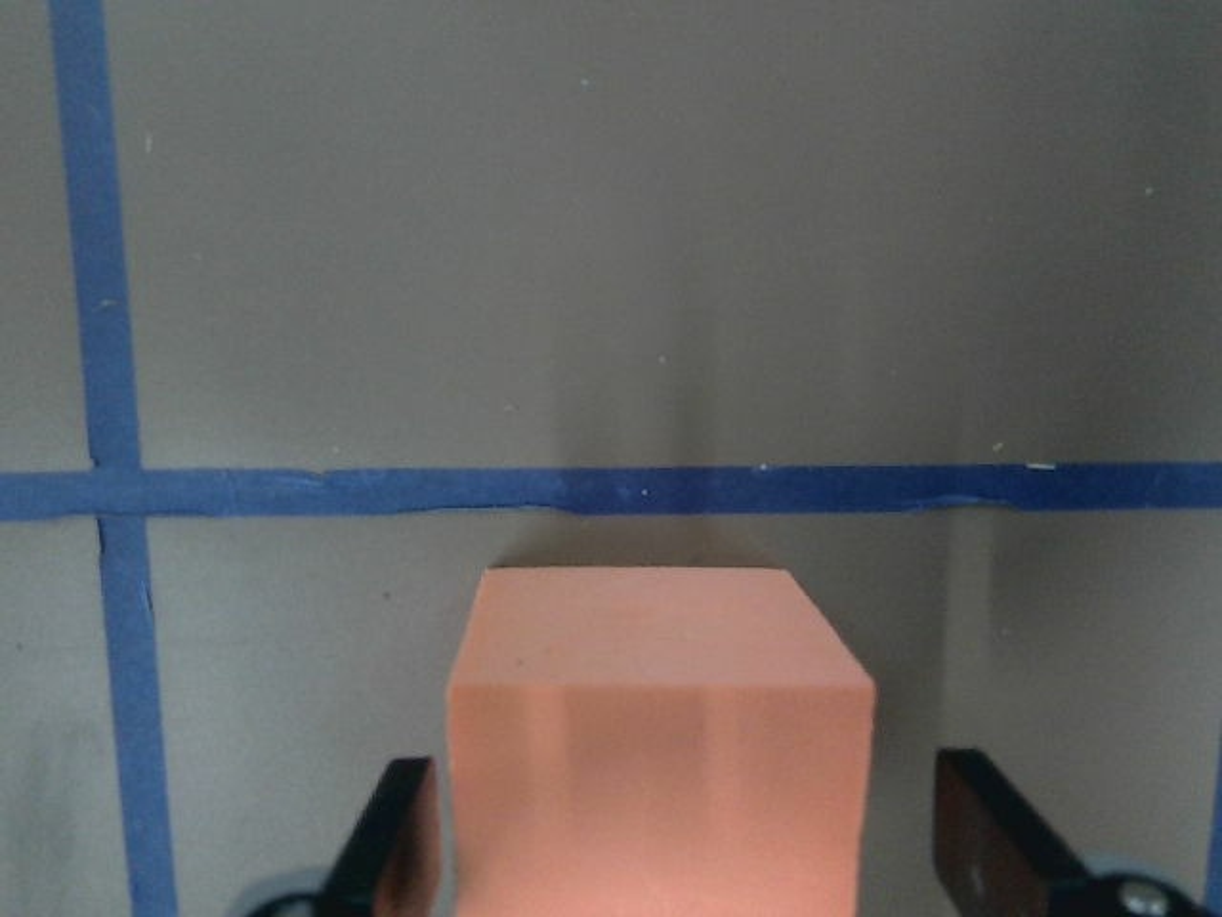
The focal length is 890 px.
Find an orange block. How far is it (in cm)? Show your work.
Position in the image: (659, 725)
Endpoints: (449, 742), (869, 742)
Size in pixels = 869 − 449 = 420 px
Actual size ≈ 6.0 cm
Distance from the camera = focal length × actual size / size in pixels = 890 × 6.0 / 420 = 12.7 cm
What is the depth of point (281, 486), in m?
0.18
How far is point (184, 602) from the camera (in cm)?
18.3
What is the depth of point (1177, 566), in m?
0.19
